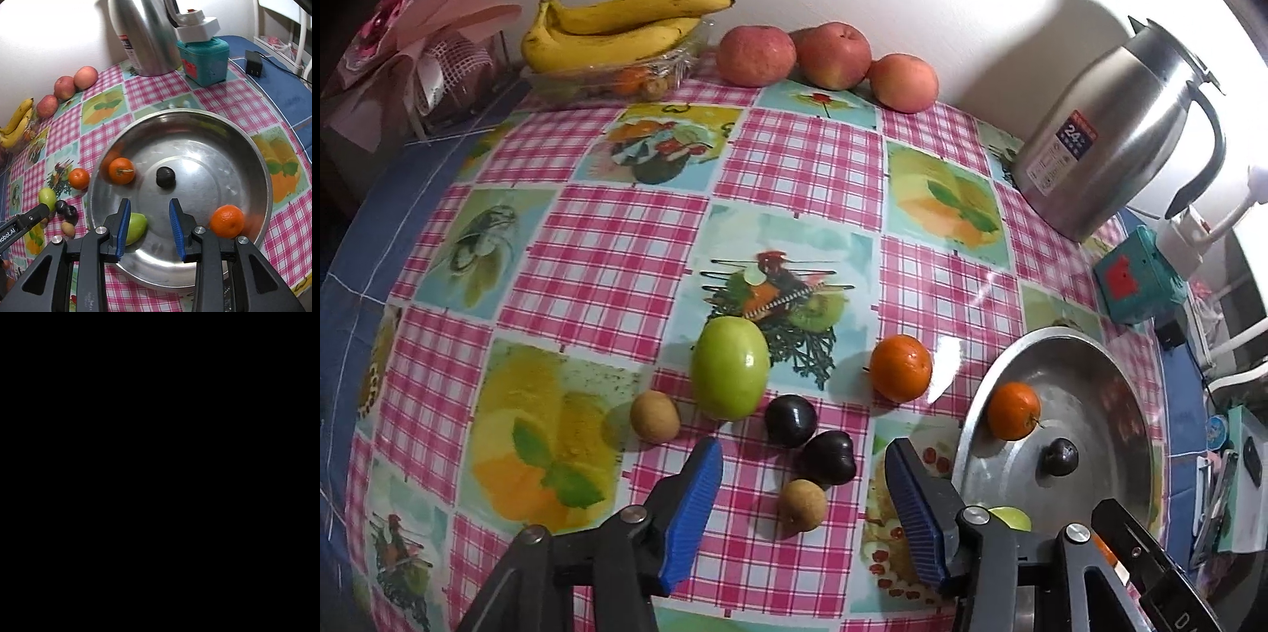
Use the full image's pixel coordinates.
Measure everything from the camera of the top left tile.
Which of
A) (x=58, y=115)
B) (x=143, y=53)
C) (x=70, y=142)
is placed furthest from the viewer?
(x=58, y=115)

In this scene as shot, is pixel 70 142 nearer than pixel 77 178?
No

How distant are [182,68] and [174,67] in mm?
19

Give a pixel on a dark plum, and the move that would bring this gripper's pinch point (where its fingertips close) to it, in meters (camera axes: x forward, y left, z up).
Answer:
(165, 177), offset (0.052, -0.017, 0.018)

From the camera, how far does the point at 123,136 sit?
20.9cm

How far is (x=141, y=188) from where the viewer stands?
201mm

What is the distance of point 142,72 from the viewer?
0.304 metres

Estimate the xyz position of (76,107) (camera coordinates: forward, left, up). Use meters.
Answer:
(0.335, 0.207, 0.133)

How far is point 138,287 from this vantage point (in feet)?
0.451

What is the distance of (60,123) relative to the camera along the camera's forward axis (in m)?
0.326

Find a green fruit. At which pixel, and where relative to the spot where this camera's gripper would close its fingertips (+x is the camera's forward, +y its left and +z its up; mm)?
(136, 227), offset (27, 17, -38)

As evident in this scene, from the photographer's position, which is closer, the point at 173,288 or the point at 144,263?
the point at 173,288

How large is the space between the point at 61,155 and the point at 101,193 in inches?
6.63

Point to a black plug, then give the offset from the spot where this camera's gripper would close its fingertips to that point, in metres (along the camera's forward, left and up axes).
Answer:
[253, 63], offset (0.086, -0.211, 0.240)

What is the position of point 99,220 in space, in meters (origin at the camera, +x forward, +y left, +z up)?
(0.171, 0.074, -0.084)

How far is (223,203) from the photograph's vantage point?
0.540 feet

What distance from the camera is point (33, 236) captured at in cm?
21.1

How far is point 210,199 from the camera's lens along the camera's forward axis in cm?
17.1

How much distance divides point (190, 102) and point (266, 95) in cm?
16.2

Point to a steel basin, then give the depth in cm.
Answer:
(257, 153), 14.7 cm

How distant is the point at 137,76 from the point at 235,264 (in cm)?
37.7
